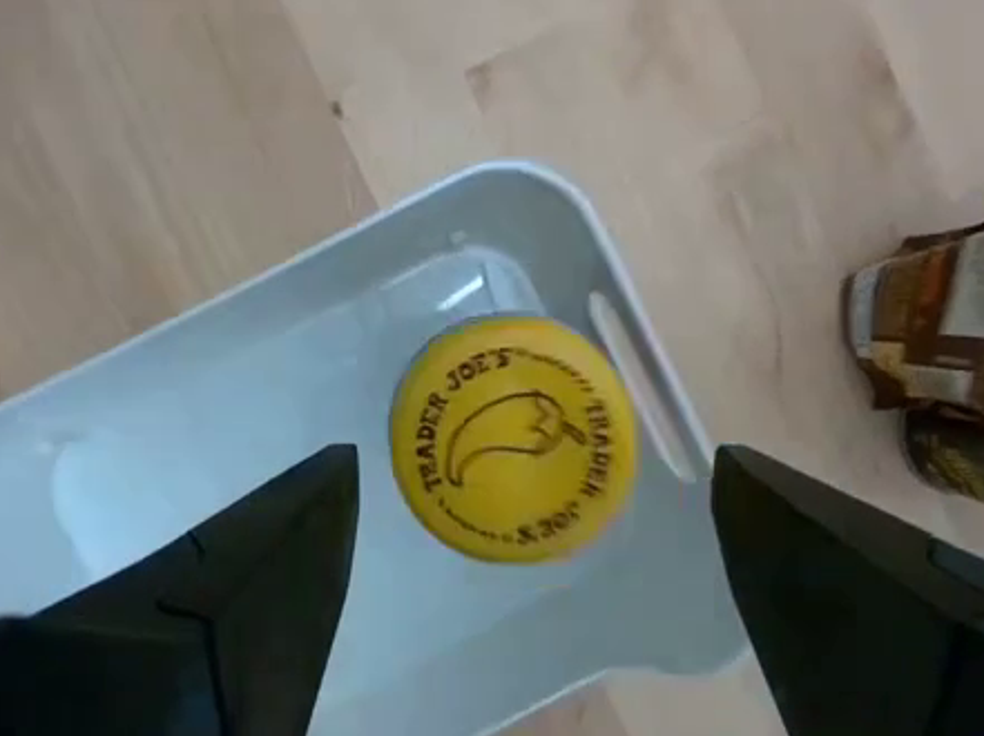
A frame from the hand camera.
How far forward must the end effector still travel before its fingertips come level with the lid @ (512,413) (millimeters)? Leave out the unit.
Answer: 28
